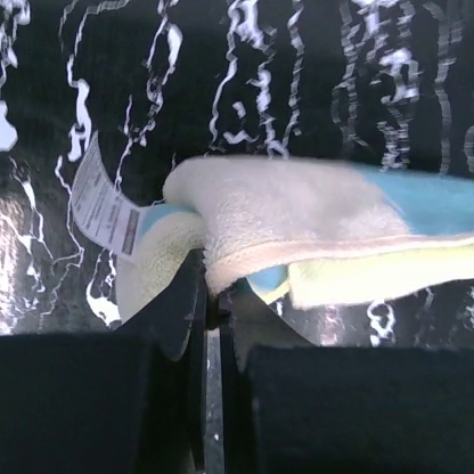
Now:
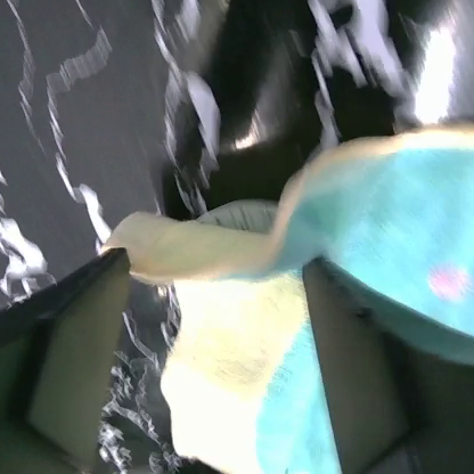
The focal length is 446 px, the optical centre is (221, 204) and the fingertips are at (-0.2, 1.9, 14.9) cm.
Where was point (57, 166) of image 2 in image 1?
[67, 63]
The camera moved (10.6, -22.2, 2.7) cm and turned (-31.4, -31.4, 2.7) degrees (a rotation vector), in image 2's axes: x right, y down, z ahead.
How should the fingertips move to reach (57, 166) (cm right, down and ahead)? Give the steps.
Same point in image 1: (67, 63)
Lens distortion: small
Without the rotation = (67, 63) rotated by (31.4, 31.4, -2.7) degrees = (299, -287)
Parallax in y = -287 - 166 = -453 px
Pixels from centre = -287 - 204 = -491 px
Depth = (focal length × move down - pixels from centre × move ahead) / parallax = (446 × (-22.2) - (-491) × 2.7) / (-453) = (-9901.2 - (-1325.7)) / (-453) = -8575.5 / (-453) = 18.9 cm
Right of the camera = (x - centre x) × depth / focal length = (57 - 221) × 18.9 / 446 = -6.9 cm
Down from the camera = (y - centre y) × depth / focal length = (166 - 204) × 18.9 / 446 = -1.6 cm
Offset = (right, down, depth) - fingertips = (-6.9, -1.6, 18.9) - (-0.2, 1.9, 14.9) = (-6.7, -3.5, 4.0) cm
Between the fingers? no
